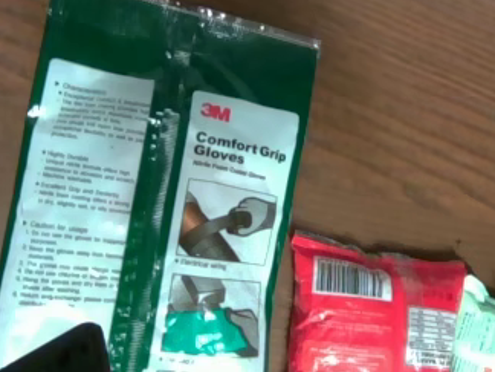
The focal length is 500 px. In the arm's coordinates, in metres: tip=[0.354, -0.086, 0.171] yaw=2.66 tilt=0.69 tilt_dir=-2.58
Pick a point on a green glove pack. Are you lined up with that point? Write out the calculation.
Green glove pack: at (167, 109)
Spot straight below the gripper: (181, 284)
Offset right in the picture ≈ -0.011 m
Offset up in the picture ≈ 0.087 m
Picture right, in the arm's axes = (cos(yaw), sin(yaw)) = (cos(2.66), sin(2.66)) = (-0.886, 0.463)
Picture up, in the arm's axes = (-sin(yaw), cos(yaw)) = (-0.463, -0.886)
Move = offset right × picture right + offset up × picture up = -0.011 × (-0.886, 0.463) + 0.087 × (-0.463, -0.886) = (-0.031, -0.082) m
Target = tip + move = (0.354, -0.086) + (-0.031, -0.082) = (0.323, -0.168) m
Distance to move = √((-0.031)² + (-0.082)²) = 0.088 m
Lined up (within 0.02 m)? 0.088 ≥ 0.02, so no
